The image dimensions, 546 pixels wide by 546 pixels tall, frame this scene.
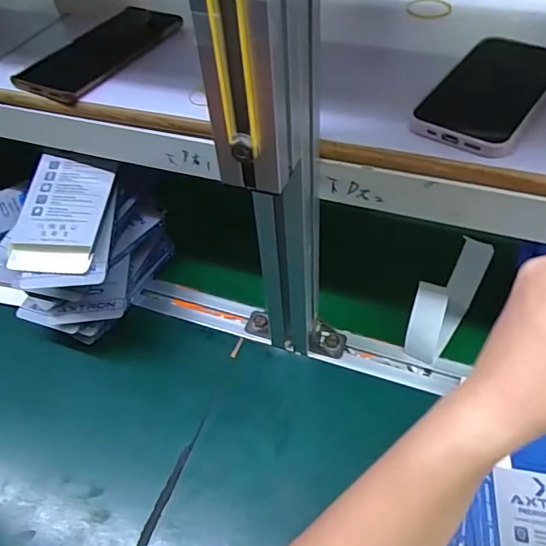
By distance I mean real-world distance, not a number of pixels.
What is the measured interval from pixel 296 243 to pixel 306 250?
1.4 centimetres

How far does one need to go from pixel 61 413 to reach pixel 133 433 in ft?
0.261

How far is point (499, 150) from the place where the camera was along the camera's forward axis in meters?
0.331

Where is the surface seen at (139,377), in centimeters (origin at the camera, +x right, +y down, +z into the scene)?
(-13.8, 10.8, 51.6)

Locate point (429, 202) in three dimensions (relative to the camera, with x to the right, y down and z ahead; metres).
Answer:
(0.115, -0.052, 0.365)

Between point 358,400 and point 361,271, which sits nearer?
point 358,400

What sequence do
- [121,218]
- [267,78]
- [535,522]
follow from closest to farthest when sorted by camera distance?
[267,78], [535,522], [121,218]

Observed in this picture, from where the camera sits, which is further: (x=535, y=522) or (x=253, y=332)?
(x=253, y=332)

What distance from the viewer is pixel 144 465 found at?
0.452 metres

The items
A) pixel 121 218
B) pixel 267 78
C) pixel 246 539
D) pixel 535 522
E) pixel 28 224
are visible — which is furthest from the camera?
pixel 121 218

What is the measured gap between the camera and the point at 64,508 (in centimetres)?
43.6

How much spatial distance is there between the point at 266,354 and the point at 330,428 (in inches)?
3.87

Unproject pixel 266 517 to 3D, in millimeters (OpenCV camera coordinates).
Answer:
(-5, 205, 422)

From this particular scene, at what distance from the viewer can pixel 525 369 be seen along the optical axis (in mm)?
243

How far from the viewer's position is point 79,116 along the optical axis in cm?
42.5

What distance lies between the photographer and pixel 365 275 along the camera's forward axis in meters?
0.545

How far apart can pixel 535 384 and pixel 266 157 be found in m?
0.180

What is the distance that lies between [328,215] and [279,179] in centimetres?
23.3

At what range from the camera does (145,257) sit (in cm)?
55.4

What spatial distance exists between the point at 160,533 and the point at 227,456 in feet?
0.264

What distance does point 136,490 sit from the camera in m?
0.441

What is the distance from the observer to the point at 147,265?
56.3 cm
